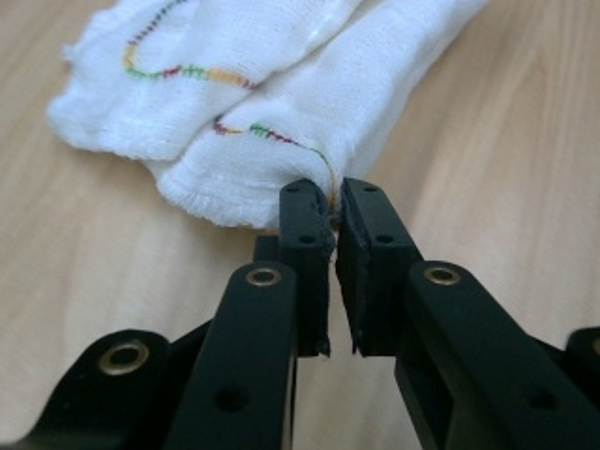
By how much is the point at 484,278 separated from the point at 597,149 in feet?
0.231

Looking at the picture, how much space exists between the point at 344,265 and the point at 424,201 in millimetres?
60

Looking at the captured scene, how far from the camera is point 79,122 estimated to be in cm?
14.8

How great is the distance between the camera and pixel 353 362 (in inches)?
4.81

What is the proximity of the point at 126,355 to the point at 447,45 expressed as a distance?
16.2 centimetres

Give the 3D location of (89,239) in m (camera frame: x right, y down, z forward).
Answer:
(-0.074, 0.005, 0.142)

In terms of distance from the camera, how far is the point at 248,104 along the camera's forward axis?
0.126m

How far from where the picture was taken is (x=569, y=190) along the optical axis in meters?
0.143

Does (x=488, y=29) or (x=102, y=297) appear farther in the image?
(x=488, y=29)

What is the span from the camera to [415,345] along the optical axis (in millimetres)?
78

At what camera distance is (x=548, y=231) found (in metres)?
0.137

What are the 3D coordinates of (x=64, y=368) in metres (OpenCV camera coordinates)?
(-0.073, 0.044, 0.125)

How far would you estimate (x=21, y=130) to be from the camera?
0.537 feet

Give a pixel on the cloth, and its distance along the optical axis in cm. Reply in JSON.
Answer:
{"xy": [278, 64], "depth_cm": 12.8}

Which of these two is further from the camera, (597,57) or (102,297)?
(597,57)

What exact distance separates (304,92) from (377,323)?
0.076 metres

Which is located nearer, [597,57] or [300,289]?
[300,289]

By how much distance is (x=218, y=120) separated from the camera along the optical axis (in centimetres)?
12.5
